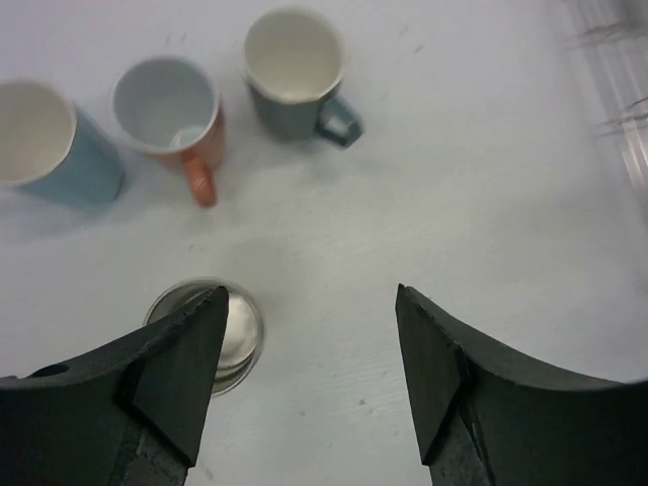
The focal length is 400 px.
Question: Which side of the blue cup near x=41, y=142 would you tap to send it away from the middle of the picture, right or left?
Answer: right

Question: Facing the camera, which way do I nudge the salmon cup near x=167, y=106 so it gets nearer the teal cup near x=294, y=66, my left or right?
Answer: left

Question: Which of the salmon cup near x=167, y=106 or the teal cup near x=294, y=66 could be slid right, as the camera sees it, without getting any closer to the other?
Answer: the teal cup

